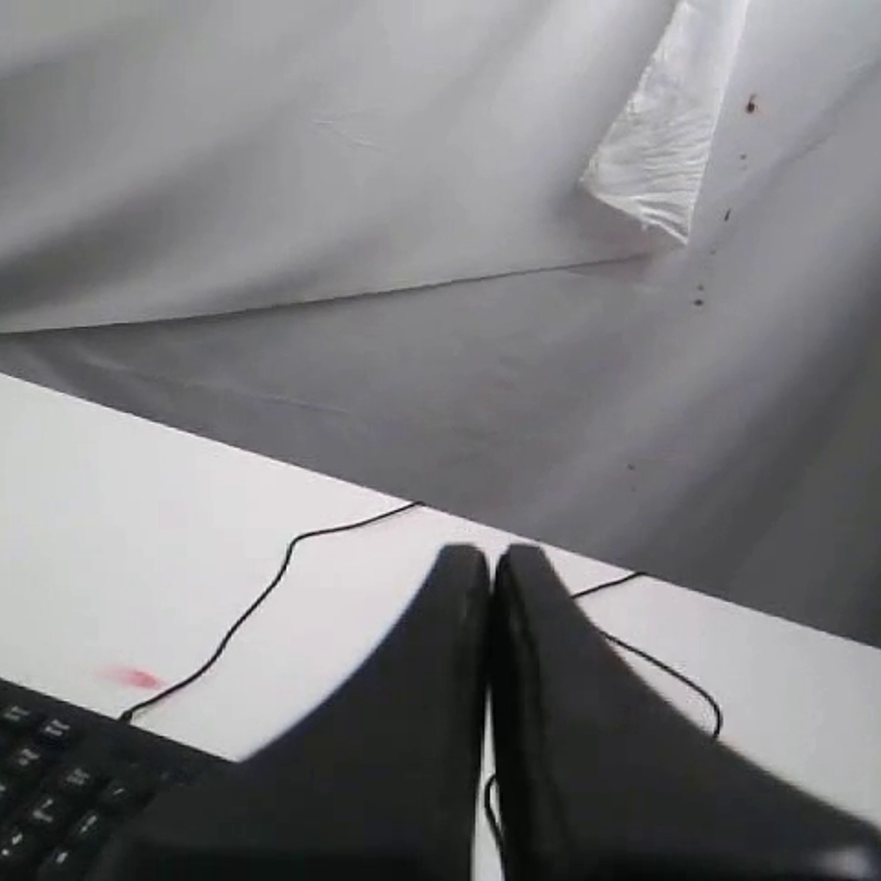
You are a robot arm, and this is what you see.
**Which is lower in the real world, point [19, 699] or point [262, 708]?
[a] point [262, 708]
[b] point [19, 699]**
[a] point [262, 708]

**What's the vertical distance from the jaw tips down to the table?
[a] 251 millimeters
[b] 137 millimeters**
[a] 251 millimeters

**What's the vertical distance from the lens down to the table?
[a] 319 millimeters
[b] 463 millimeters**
[a] 319 millimeters

